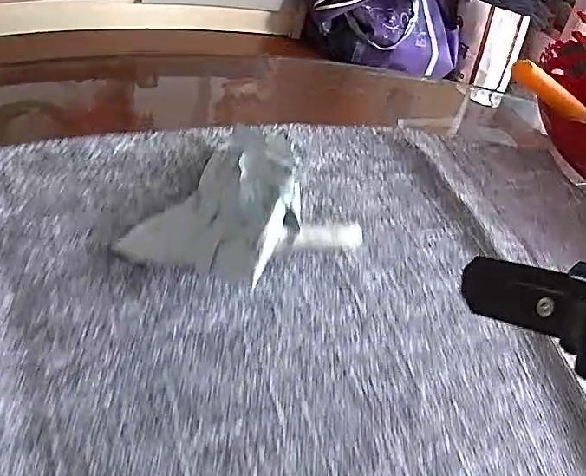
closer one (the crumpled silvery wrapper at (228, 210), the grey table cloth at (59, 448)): grey table cloth
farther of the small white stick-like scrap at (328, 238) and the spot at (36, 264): small white stick-like scrap at (328, 238)
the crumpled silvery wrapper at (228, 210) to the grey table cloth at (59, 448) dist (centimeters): 12.8
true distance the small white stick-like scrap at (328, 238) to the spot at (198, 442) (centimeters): 13.0
